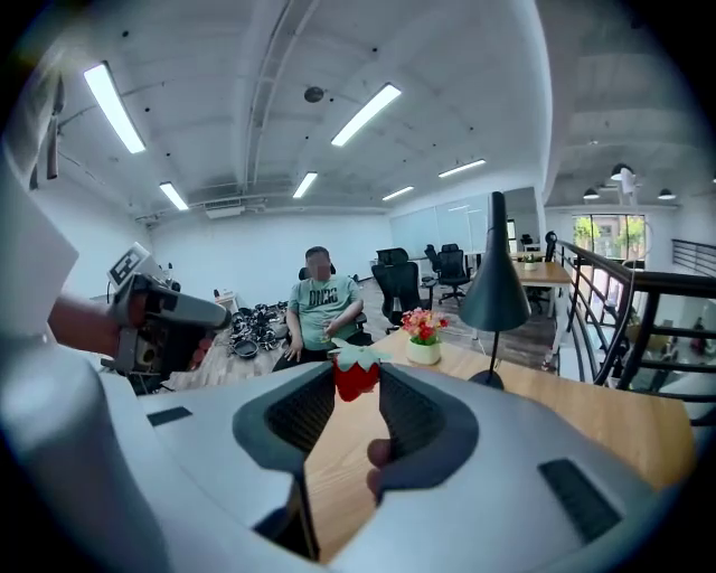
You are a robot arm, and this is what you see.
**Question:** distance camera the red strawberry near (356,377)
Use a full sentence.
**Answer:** The distance from the camera to the red strawberry near (356,377) is 0.10 m.

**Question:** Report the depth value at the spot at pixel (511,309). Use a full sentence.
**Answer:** The camera depth at the spot at pixel (511,309) is 0.22 m.

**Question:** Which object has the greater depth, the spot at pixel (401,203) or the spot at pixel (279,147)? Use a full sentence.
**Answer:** Of the spot at pixel (401,203) and the spot at pixel (279,147), the more distant from the viewpoint is the spot at pixel (401,203).

